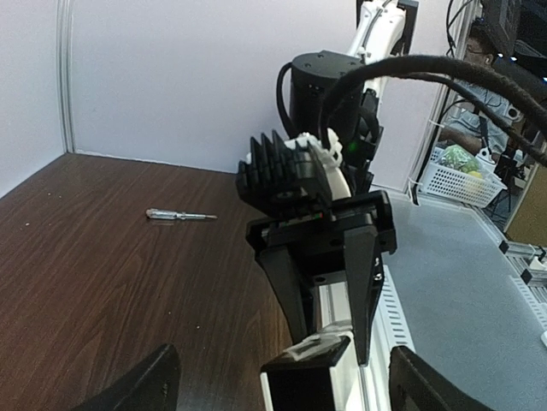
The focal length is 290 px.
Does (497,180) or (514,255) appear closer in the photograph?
(514,255)

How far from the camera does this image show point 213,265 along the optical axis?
0.417m

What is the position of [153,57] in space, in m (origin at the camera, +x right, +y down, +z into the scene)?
(-0.317, -0.387, 0.596)

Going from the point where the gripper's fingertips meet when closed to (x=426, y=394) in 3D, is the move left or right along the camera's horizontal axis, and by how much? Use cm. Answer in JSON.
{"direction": "right", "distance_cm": 3.9}

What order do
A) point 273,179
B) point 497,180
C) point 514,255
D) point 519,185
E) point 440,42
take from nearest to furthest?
point 273,179 → point 440,42 → point 514,255 → point 497,180 → point 519,185

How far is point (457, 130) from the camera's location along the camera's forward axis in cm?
76.4

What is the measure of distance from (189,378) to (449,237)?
609 mm

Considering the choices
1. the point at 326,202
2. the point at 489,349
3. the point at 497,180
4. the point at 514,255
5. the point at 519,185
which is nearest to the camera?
the point at 326,202

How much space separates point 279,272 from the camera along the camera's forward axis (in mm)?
174

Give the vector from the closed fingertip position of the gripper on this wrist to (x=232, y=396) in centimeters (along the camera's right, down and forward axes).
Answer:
(-5.2, 13.6, 16.2)

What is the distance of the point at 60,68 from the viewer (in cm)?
57.1

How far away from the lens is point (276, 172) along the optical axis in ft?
0.375

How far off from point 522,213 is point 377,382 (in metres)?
3.069

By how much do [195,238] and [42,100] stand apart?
607 mm

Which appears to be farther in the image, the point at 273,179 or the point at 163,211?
the point at 163,211

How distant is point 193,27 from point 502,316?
0.884 meters

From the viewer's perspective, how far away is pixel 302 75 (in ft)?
0.601

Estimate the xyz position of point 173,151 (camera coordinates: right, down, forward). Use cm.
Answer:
(-28.8, -16.8, 72.1)

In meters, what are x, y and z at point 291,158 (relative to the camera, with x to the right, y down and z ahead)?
(0.004, -0.022, 0.114)

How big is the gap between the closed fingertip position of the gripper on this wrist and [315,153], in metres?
0.090

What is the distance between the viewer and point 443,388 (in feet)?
0.200

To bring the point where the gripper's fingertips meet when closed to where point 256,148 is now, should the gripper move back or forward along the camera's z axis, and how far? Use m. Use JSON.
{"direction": "forward", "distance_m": 0.026}

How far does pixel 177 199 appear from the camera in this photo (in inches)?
21.84

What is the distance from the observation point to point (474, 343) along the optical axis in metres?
0.341

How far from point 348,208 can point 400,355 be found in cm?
11.4

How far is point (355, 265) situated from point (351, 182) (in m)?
0.087

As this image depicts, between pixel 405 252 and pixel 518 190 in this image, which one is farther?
pixel 518 190
